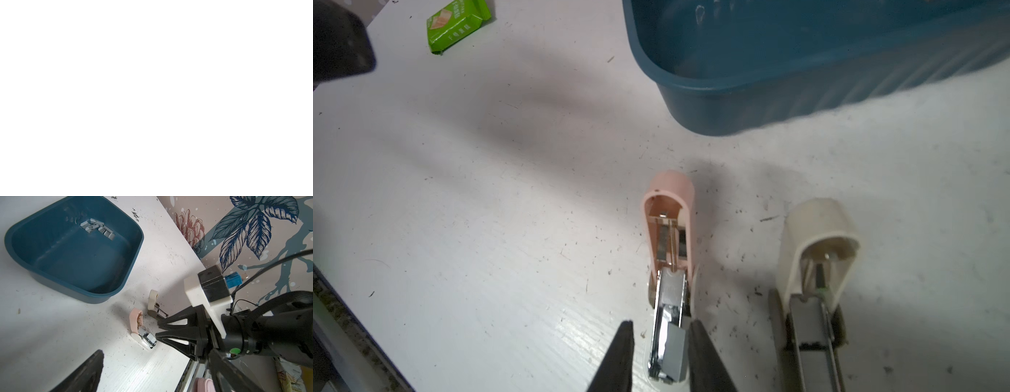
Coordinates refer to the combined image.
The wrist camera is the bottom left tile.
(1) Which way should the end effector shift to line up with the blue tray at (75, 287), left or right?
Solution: left
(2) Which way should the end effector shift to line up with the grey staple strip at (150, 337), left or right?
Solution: left
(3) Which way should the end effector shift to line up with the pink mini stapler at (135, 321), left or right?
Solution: left
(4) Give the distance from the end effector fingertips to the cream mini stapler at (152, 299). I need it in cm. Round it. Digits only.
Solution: 15
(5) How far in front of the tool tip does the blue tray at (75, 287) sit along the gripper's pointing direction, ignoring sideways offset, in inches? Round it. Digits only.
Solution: 3
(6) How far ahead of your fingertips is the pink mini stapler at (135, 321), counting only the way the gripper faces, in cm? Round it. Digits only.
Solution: 9
